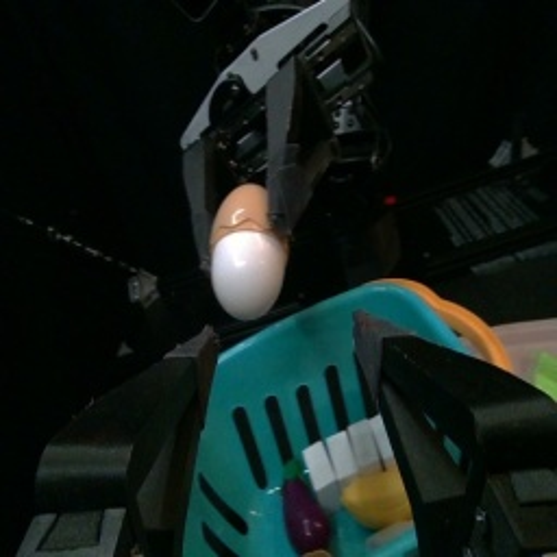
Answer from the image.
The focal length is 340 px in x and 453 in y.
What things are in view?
Robot grippers, toy egg, teal basket, toy eggplant, yellow item, white blocky pieces
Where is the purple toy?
The purple toy is in the teal basket, next to the white blocky pieces.
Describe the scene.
A robot gripper holds a toy egg with a brown top and a white bottom against a dark background. Below it is a teal basket with an orange handle, containing a purple toy eggplant, a yellow item and some white blocky pieces. Two dark gripper fingers reach in from the lower edges of the photo.
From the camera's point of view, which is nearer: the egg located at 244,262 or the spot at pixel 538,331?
The egg located at 244,262, I think.
